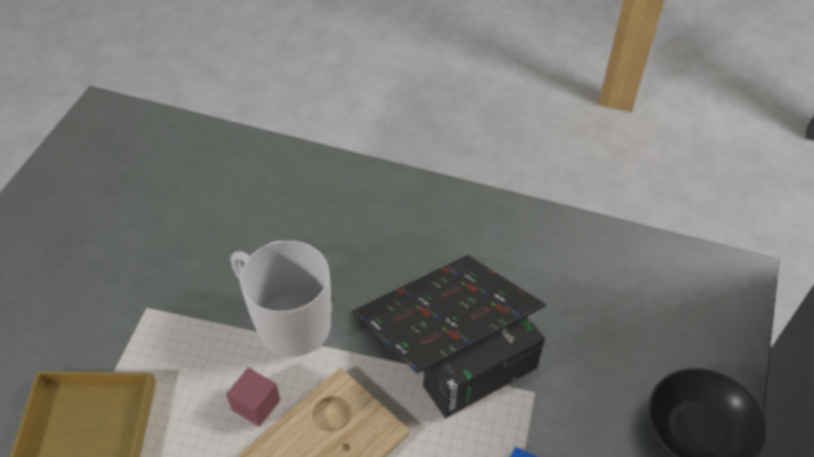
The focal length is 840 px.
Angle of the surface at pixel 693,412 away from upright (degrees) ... 90°
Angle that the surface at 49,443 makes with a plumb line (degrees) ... 90°
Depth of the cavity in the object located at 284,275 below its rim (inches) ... 3.8 in
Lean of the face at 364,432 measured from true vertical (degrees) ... 90°
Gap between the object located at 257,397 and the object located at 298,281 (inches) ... 1.7 in
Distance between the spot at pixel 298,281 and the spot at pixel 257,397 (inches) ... 6.6 in
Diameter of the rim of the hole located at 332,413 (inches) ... 1.8 in
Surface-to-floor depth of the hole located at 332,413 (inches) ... 0.4 in
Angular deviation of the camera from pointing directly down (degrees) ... 39°
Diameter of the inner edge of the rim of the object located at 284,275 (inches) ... 3.8 in
